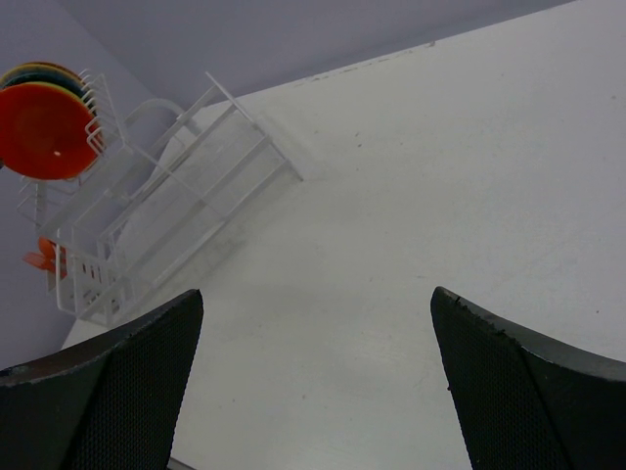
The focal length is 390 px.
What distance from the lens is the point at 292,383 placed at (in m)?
0.452

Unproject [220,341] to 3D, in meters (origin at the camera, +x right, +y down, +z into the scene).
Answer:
(-0.141, 0.141, 0.540)

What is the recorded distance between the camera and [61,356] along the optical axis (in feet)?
0.278

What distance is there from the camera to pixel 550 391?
0.073 metres

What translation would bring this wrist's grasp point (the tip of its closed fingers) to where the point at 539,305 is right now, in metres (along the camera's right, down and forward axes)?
(0.209, 0.043, 0.213)

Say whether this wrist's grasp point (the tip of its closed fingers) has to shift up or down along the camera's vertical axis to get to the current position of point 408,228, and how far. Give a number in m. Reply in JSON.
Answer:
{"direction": "up", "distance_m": 0.033}

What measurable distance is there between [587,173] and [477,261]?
0.475ft

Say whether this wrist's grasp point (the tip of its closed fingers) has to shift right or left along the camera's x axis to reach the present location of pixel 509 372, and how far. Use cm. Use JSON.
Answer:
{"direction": "right", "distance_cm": 4.5}

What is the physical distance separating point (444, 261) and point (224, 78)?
70.0 centimetres

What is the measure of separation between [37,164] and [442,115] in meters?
0.532

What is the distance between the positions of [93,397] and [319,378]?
38.5 cm

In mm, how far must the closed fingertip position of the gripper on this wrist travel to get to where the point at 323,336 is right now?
328

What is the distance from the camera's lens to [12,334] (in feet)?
2.386

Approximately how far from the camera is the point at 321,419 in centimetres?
41.4

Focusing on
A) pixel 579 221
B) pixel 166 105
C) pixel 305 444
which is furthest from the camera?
pixel 166 105

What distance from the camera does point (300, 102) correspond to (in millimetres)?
724

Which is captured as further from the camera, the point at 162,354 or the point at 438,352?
the point at 438,352

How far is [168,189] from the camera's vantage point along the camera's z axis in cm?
80.4

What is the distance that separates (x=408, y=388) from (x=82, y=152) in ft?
1.586

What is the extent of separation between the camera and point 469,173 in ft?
1.541

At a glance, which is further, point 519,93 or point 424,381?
point 519,93

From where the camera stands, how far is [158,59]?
0.877 meters

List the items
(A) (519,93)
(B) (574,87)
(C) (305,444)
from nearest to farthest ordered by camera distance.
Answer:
1. (C) (305,444)
2. (B) (574,87)
3. (A) (519,93)

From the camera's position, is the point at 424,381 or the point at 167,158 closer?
the point at 424,381

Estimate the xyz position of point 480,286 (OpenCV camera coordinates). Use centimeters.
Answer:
(16.6, 4.7, 39.8)

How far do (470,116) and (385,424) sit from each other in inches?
15.58

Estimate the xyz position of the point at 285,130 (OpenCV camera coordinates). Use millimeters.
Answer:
(-66, -202, 706)
